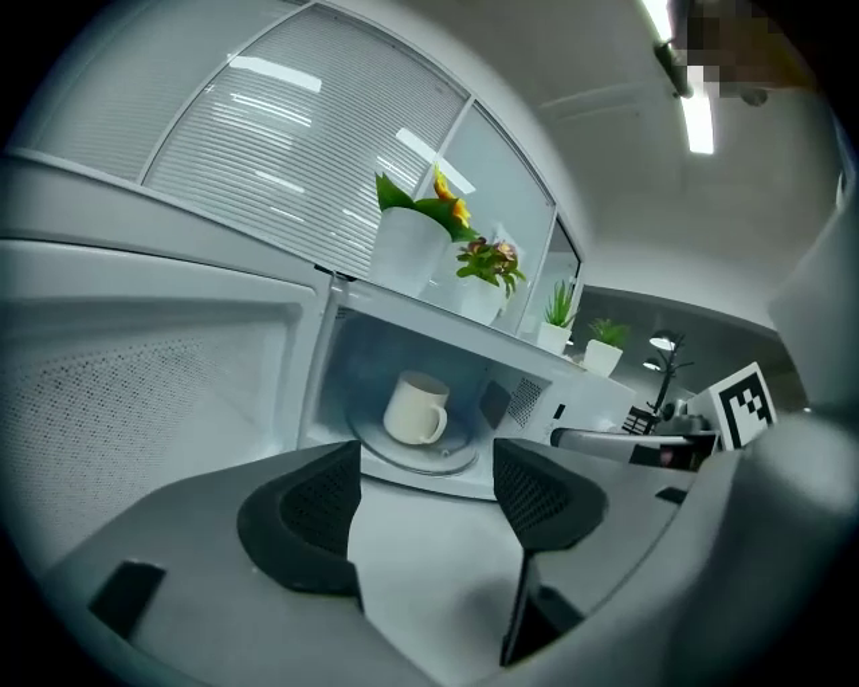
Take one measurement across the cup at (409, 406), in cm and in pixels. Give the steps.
True size ≈ 8.6 cm
Endpoints: (389, 400), (445, 419)
Size in the image = √((445 - 389)² + (419 - 400)²) = 59 px
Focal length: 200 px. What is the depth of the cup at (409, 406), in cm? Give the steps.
Distance = focal length · true size / size in the image = 200 · 8.6 / 59 = 29.2 cm
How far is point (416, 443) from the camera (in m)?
0.284
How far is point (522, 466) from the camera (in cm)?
6.6
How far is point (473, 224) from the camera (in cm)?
101.7
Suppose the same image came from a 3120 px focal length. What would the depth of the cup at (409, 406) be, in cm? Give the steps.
Distance = focal length · true size / size in the image = 3120 · 8.6 / 59 = 454.8 cm
